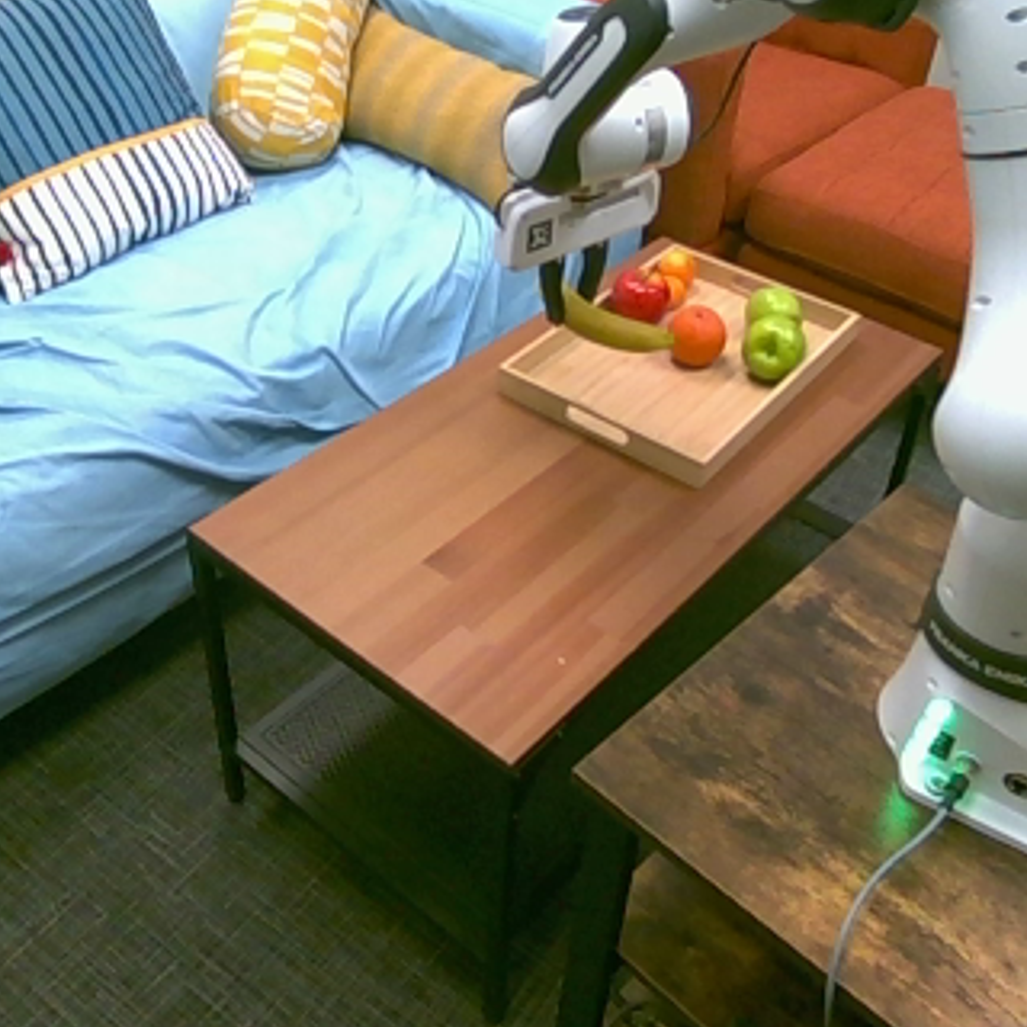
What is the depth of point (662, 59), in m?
1.013
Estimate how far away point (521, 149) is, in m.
1.146
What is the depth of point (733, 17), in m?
0.971
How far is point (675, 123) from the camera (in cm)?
116.5
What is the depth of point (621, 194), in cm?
135.0
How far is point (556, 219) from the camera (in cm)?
131.4
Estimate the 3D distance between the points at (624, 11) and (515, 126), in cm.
17.7
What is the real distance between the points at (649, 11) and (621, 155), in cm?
18.5
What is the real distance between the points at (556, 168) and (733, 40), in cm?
19.9
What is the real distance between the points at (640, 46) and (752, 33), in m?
0.087
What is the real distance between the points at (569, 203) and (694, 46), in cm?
32.6
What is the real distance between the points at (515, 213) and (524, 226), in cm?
1.7
